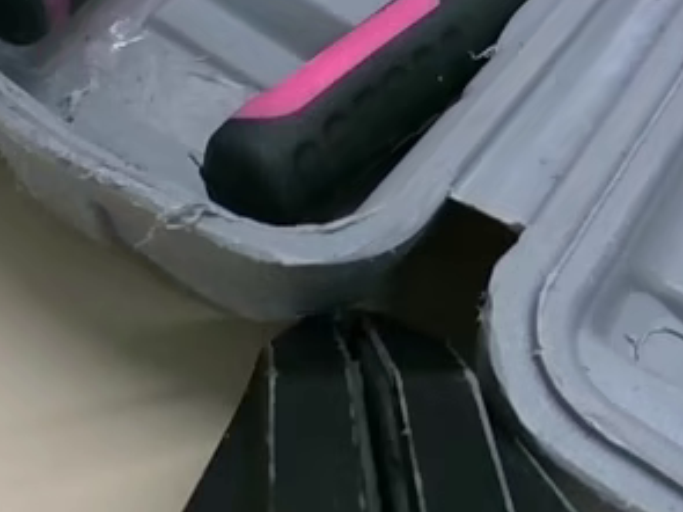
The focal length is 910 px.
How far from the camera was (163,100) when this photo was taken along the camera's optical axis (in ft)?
0.367

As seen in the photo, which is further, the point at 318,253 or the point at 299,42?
the point at 299,42

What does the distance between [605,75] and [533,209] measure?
22mm

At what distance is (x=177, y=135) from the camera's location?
0.109 metres

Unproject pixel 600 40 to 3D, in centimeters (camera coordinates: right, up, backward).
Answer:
(2.9, 2.4, -10.2)

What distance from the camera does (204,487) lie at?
65 millimetres

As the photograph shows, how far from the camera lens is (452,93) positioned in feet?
0.344

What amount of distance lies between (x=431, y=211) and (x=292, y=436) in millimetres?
28

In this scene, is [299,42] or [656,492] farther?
[299,42]

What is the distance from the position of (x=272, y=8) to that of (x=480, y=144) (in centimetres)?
4.2

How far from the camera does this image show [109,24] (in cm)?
11.6

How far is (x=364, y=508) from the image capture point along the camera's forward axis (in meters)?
0.060

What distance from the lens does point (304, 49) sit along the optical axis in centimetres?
11.6

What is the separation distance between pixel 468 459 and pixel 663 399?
25mm

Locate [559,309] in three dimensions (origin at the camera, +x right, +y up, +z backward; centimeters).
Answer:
(1.9, -0.5, -7.9)

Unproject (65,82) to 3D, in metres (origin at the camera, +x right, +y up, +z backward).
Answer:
(-0.033, 0.021, -0.111)

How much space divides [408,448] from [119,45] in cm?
7.2

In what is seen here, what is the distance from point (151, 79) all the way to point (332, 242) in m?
0.044

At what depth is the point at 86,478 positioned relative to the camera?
0.319 feet

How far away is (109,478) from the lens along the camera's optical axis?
9.7cm
